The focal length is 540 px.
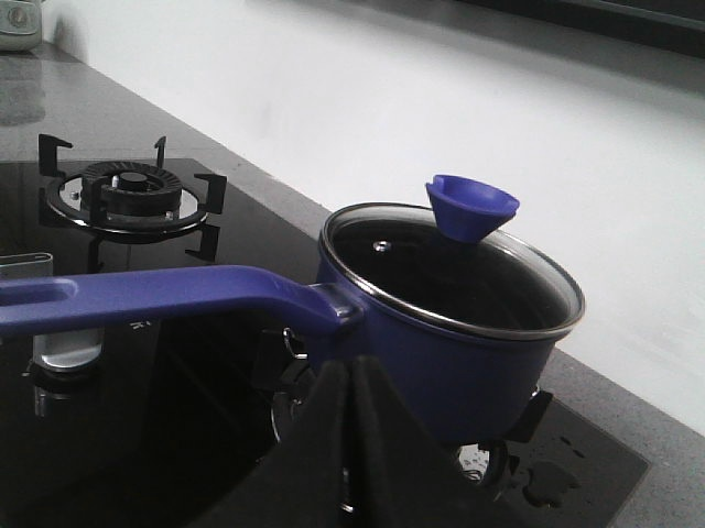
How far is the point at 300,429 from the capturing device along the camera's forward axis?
0.076 meters

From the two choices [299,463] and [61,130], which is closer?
[299,463]

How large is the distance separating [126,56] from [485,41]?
809 millimetres

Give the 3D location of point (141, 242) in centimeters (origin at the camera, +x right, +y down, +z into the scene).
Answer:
(-22.4, -1.0, 56.4)

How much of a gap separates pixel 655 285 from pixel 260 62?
61.6cm

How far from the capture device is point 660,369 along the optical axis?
0.517m

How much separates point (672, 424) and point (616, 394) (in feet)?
0.167

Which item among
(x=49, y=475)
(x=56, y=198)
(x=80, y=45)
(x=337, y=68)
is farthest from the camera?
(x=80, y=45)

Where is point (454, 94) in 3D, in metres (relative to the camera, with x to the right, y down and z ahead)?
(0.109, -0.178, 0.607)

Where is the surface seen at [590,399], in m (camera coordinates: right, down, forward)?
(0.217, 0.137, 0.503)

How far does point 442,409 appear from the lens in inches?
11.47

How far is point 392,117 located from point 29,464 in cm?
51.7

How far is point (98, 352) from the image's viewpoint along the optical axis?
0.396 metres

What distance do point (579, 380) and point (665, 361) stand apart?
79 mm

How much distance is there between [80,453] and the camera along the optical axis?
1.064ft

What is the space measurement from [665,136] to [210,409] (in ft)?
1.447

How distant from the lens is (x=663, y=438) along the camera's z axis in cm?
47.7

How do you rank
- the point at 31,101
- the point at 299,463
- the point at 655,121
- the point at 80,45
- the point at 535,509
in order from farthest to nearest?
the point at 80,45
the point at 31,101
the point at 655,121
the point at 535,509
the point at 299,463

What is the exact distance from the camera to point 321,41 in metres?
0.728

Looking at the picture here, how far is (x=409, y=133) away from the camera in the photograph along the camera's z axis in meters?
0.658

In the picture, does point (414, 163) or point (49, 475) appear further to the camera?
point (414, 163)

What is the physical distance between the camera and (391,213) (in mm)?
368

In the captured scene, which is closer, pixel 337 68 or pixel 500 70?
pixel 500 70
